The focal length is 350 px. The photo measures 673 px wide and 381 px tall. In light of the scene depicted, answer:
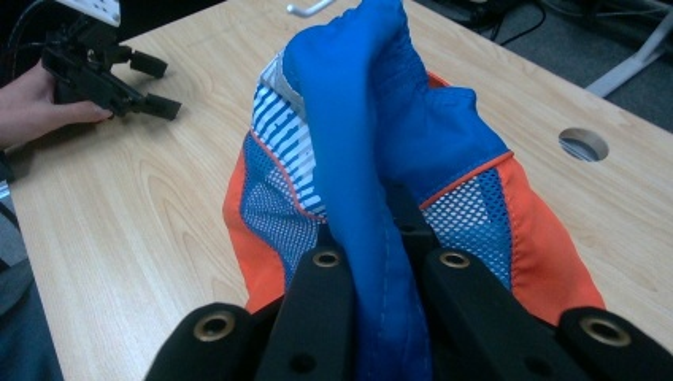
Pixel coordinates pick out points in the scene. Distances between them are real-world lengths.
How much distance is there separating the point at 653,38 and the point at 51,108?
1.889 meters

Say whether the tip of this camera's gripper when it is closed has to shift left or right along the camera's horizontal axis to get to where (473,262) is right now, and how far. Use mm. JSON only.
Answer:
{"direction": "right", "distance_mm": 20}

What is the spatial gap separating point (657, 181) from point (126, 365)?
0.518 m

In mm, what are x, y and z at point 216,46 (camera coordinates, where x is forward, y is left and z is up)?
(506, 176, 211)

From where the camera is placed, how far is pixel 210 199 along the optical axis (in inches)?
13.88

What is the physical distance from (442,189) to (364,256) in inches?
2.55

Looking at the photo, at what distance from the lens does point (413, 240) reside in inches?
3.19

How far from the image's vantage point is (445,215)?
123mm

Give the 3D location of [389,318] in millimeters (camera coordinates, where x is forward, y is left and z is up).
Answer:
(69, -11, -26)

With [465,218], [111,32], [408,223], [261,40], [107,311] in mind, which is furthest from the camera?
[261,40]

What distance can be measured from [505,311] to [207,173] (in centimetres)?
35.8

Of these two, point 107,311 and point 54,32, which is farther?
point 54,32

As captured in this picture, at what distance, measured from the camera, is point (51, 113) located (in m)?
0.356

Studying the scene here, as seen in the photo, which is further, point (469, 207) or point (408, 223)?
point (469, 207)

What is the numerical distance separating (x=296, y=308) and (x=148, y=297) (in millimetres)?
292

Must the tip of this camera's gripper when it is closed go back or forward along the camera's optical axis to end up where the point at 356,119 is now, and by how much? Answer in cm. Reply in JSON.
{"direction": "back", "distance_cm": 3.0}

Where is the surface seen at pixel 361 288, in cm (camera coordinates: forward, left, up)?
(7.0, -0.5, -2.0)

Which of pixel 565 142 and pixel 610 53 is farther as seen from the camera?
pixel 610 53

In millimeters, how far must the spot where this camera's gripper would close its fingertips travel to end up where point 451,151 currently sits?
44

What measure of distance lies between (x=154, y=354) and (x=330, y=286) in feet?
0.899

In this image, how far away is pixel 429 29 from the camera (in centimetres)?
51.1

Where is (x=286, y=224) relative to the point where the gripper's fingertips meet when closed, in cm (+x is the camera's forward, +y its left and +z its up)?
(0.8, 2.6, -0.5)

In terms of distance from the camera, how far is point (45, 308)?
0.964ft

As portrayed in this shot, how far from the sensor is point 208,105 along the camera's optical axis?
0.434m

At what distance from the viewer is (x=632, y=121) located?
1.292ft

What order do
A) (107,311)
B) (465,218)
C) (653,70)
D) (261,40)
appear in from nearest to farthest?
(465,218) → (107,311) → (261,40) → (653,70)

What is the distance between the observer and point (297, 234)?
0.386 feet
